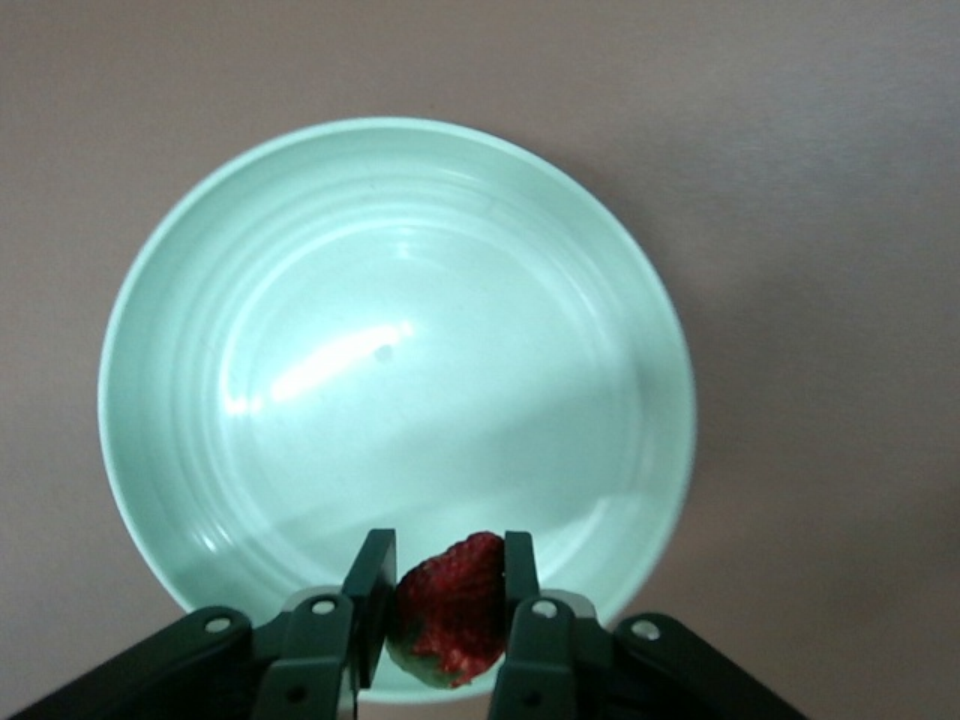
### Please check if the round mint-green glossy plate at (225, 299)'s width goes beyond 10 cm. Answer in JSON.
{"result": true}

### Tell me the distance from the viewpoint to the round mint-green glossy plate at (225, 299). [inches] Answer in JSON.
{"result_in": 8.1}

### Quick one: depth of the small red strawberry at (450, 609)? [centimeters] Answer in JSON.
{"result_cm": 13.2}

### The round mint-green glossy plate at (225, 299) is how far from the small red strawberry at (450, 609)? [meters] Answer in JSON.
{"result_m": 0.138}

